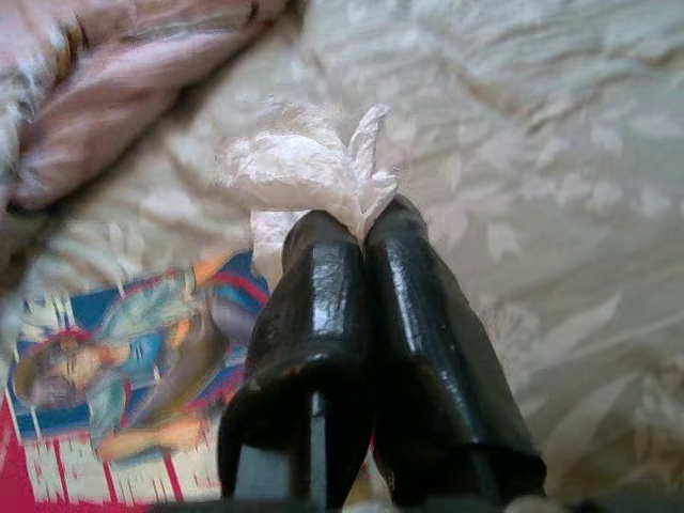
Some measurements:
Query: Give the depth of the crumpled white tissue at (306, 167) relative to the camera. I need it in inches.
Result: Its depth is about 3.6 in.
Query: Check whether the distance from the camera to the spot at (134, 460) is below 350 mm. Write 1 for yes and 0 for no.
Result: 1
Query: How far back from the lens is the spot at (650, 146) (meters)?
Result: 0.233 m, roughly.
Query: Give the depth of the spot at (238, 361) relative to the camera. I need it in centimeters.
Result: Maybe 17.8 cm.
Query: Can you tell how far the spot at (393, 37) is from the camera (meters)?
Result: Around 0.324 m.
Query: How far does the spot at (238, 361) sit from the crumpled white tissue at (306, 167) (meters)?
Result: Straight line: 0.114 m.
